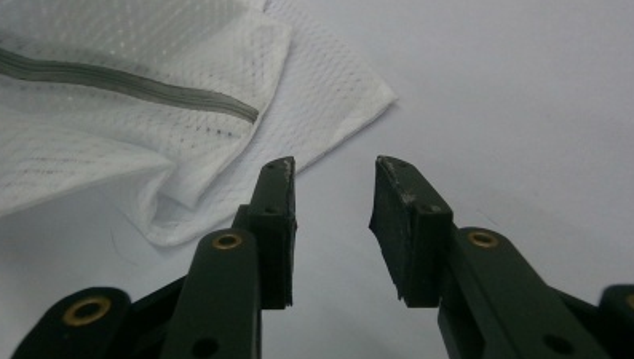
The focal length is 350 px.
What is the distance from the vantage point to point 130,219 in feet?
0.63

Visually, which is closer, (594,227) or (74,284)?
(594,227)

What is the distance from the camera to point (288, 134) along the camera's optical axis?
19.5cm

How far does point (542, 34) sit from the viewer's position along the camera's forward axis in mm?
199

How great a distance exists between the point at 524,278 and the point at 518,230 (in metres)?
0.10

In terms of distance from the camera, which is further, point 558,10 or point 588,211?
point 558,10

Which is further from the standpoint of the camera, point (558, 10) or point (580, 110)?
point (558, 10)

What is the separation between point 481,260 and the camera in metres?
0.07

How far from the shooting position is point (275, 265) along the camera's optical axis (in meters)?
0.07

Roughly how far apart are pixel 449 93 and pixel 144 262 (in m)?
0.18

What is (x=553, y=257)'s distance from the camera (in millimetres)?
142

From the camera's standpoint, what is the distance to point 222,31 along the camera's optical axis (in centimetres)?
23.6

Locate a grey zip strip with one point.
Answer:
(114, 83)

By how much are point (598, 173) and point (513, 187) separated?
1.44 inches

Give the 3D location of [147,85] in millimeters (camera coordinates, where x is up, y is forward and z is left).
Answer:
(60, 218, 107)

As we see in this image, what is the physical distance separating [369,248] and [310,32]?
157mm

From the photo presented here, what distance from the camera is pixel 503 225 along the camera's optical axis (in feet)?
0.50

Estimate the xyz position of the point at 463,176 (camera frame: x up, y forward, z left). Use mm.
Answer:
(2, 166, -70)
